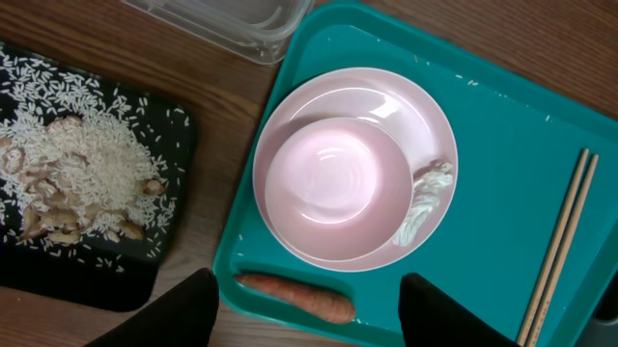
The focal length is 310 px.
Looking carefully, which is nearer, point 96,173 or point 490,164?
point 96,173

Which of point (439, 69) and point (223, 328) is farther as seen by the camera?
point (223, 328)

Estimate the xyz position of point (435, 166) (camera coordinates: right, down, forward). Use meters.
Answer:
(0.117, -0.008, 0.290)

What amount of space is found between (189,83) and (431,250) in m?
0.284

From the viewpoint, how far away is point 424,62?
28.5 cm

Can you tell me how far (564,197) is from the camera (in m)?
0.330

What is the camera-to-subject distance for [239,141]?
0.932ft

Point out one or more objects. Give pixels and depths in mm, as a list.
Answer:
- teal tray (502, 145): 310 mm
- carrot (294, 295): 301 mm
- pink bowl (337, 183): 292 mm

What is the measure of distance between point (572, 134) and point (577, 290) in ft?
0.602

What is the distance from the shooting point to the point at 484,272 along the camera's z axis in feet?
1.111

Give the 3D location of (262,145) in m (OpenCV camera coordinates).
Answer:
(-0.041, -0.025, 0.267)

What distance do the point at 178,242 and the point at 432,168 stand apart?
0.818 feet

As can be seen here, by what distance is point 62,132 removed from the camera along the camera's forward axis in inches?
10.18

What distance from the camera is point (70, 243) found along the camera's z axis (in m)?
0.282

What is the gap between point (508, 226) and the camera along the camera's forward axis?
33.0 cm

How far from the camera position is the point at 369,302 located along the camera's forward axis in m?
0.332

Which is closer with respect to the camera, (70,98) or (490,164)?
(70,98)

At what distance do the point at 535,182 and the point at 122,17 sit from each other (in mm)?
417
